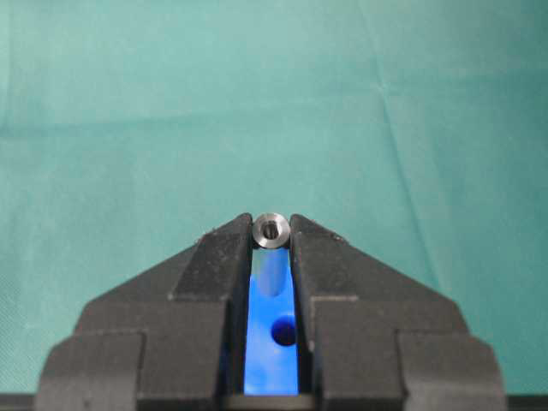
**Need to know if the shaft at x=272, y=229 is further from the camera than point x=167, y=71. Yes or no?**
No.

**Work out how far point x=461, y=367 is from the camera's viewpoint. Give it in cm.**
I'd say 8.0 cm.

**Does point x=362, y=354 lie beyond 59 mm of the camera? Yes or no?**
Yes.

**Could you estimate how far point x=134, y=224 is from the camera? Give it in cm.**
31.1 cm.

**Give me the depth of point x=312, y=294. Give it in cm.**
Point x=312, y=294 sits about 10.3 cm away.

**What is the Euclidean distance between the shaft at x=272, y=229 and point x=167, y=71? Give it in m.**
Looks like 0.250 m.

